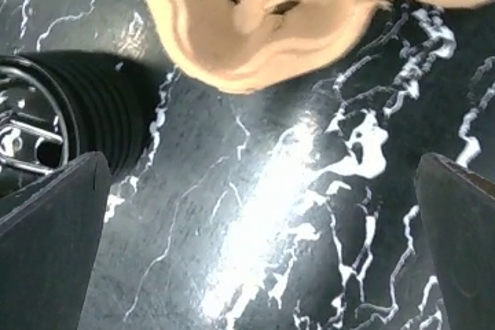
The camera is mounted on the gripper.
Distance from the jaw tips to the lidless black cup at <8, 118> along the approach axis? About 8.9 centimetres
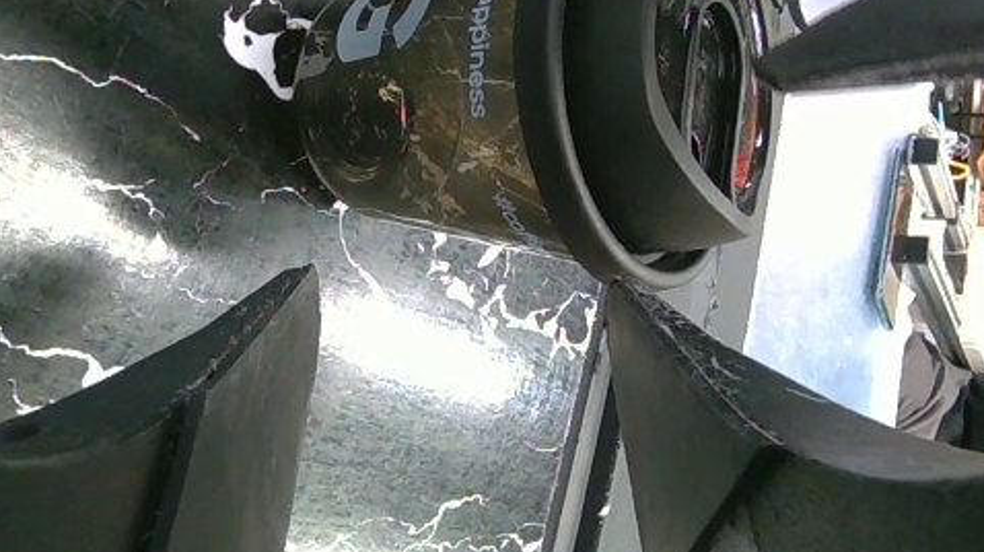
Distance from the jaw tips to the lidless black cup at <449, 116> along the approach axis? About 3.4 centimetres
